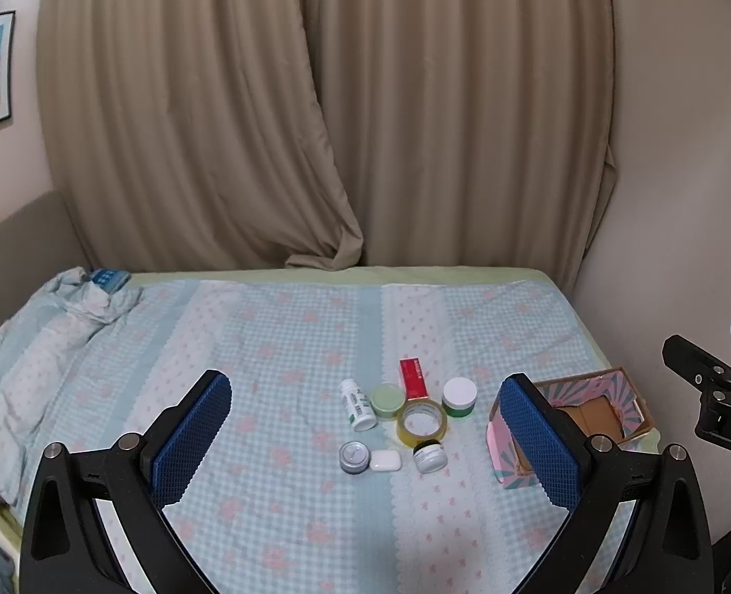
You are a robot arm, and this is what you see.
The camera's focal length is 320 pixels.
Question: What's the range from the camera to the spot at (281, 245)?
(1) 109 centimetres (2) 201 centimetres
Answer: 1

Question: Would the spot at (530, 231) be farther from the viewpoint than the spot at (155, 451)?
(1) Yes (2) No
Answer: 1

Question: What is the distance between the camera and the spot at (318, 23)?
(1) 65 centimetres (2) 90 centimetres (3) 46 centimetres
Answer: 1

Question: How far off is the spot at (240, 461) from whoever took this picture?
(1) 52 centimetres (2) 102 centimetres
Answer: 1

